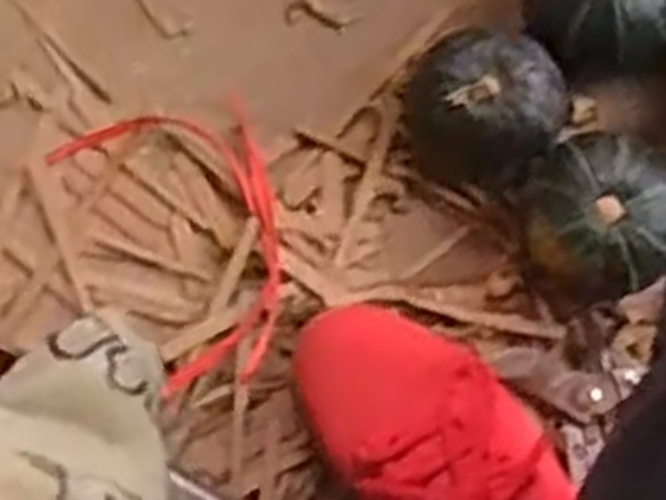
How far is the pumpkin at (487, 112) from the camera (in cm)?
61.8
